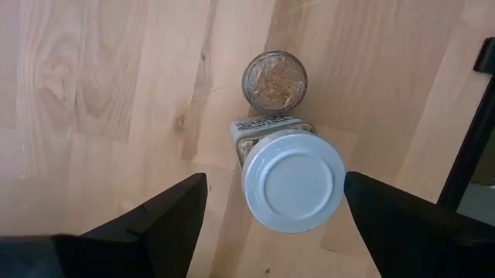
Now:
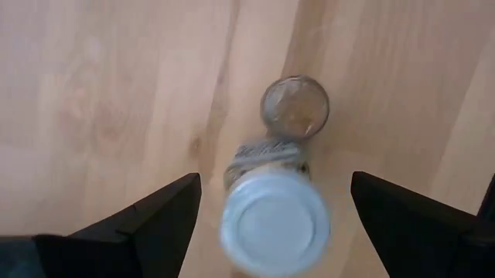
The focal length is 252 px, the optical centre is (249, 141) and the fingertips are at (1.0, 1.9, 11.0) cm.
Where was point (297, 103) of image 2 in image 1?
[276, 77]
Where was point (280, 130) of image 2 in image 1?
[261, 105]
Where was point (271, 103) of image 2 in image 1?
[252, 78]
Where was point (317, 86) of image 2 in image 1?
[296, 61]
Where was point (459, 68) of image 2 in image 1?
[431, 48]
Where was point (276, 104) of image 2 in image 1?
[256, 79]
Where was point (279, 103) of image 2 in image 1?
[259, 78]
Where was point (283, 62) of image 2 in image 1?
[265, 38]
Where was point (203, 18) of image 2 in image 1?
out of view
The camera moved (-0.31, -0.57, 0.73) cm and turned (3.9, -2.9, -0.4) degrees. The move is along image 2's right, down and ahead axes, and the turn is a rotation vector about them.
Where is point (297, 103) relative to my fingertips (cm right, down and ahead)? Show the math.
Match in image 1: (276, 77)
Lens distortion: small
Corrected for the turn = (276, 77) rotated by (-3.9, 2.9, 0.4) degrees = (289, 95)
Disparity in x = 289 - 297 = -8 px, too small to triangulate
Depth: about 14.0 cm
Right of the camera = (x - centre x) * depth / focal length = (297 - 249) * 14.0 / 252 = 2.7 cm
Down from the camera = (y - centre y) * depth / focal length = (103 - 141) * 14.0 / 252 = -2.1 cm
From the fingertips = (right, down, depth) - fingertips = (2.7, -2.1, 14.0) - (1.0, 1.9, 11.0) = (1.7, -4.0, 3.0) cm
Between the fingers? no
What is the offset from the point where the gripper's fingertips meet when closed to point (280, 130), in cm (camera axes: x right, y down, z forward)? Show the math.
Match in image 1: (261, 105)
Lens distortion: small
Corrected for the turn = (261, 105) rotated by (-3.9, 2.9, 0.4) degrees = (274, 122)
Disparity in y = 122 - 130 = -8 px, too small to triangulate
Depth: about 14.3 cm
Right of the camera = (x - centre x) * depth / focal length = (280 - 249) * 14.3 / 252 = 1.8 cm
Down from the camera = (y - centre y) * depth / focal length = (130 - 141) * 14.3 / 252 = -0.6 cm
From the fingertips = (right, down, depth) - fingertips = (1.8, -0.6, 14.3) - (1.0, 1.9, 11.0) = (0.8, -2.5, 3.3) cm
Between the fingers? no
